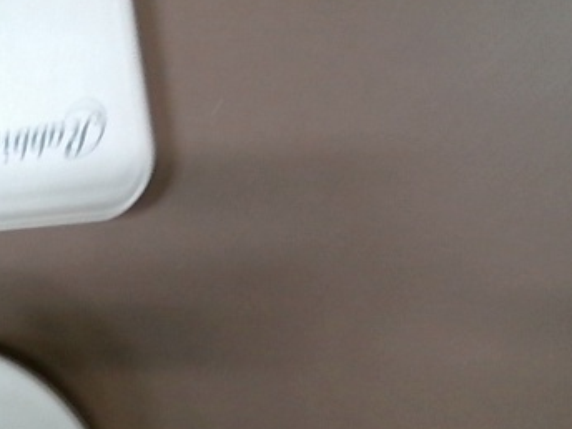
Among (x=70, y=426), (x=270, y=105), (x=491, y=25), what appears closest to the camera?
(x=491, y=25)

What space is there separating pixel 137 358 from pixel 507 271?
19.9cm

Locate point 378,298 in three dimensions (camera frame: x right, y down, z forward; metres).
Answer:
(0.045, 0.042, 0.329)

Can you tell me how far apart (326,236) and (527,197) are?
0.307 feet

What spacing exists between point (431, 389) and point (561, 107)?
14.7 centimetres

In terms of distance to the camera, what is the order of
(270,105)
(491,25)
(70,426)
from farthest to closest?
(70,426) → (270,105) → (491,25)

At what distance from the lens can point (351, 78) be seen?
0.314m

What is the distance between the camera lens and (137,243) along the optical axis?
345 mm

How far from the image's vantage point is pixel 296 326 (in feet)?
1.110

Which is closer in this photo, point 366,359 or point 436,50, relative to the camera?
point 436,50

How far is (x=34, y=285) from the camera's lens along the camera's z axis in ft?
1.183

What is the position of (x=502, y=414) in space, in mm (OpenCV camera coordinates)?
(105, 98, 328)

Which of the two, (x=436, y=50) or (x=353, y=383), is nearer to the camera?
(x=436, y=50)

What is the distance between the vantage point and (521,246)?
12.36 inches

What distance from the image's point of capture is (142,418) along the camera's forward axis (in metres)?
0.363

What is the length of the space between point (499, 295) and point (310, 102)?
0.423 feet

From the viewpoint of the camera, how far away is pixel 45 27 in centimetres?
33.0

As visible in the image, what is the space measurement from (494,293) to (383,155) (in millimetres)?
84

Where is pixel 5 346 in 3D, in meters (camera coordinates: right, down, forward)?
(-0.170, 0.080, 0.371)

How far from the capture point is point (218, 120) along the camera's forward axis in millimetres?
327

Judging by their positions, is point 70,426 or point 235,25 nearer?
point 235,25

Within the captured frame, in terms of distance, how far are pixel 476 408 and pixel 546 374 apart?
0.036 meters

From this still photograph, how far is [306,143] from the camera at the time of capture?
32.2 centimetres
